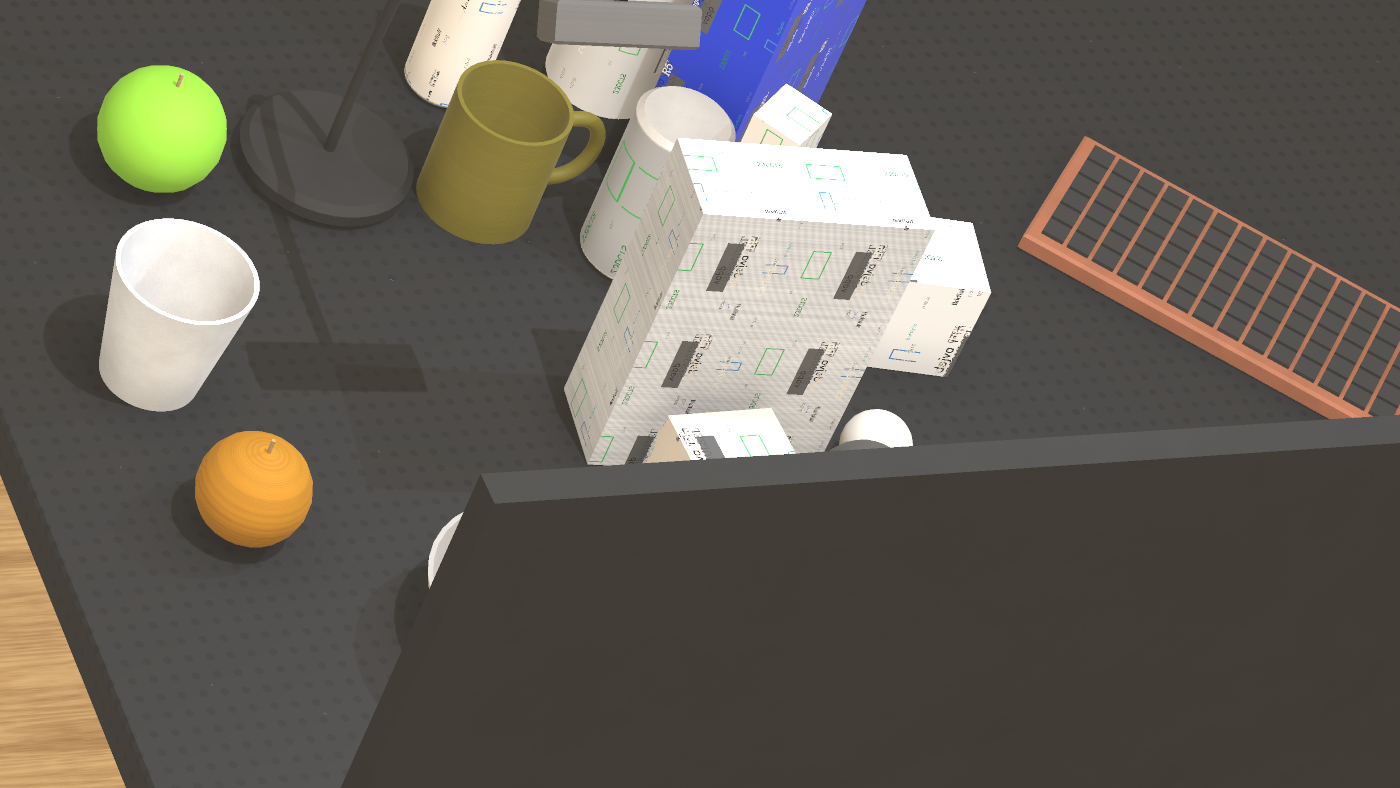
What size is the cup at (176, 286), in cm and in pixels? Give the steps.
Real span: about 11.4 cm
Edges: (110, 389), (214, 230)
Span in pixels = sqrt((214 - 110)^2 + (389 - 230)^2) = 190 px
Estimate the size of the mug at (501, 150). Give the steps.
Real span: about 11.7 cm
Edges: (440, 226), (555, 83)
Span in pixels = sqrt((555 - 440)^2 + (226 - 83)^2) = 184 px
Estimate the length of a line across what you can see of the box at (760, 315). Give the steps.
Real span: about 16.8 cm
Edges: (624, 254), (867, 364)
Span in pixels = sqrt((867 - 624)^2 + (364 - 254)^2) = 267 px
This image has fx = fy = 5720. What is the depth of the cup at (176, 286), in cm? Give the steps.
Distance = focal length * real span / span in pixels = 5720 * 11.4 / 190 = 343.2 cm
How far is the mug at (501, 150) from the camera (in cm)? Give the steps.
Distance = focal length * real span / span in pixels = 5720 * 11.7 / 184 = 363.7 cm
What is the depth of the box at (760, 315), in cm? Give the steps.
Distance = focal length * real span / span in pixels = 5720 * 16.8 / 267 = 359.9 cm
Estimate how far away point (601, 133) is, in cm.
365.1
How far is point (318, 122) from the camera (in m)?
3.638
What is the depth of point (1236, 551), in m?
3.097
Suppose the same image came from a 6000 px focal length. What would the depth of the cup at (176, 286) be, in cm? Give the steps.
Distance = focal length * real span / span in pixels = 6000 * 11.4 / 190 = 360.0 cm
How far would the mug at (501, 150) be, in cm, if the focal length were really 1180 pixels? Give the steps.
Distance = focal length * real span / span in pixels = 1180 * 11.7 / 184 = 75.0 cm
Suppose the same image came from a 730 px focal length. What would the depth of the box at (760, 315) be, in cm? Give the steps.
Distance = focal length * real span / span in pixels = 730 * 16.8 / 267 = 45.9 cm
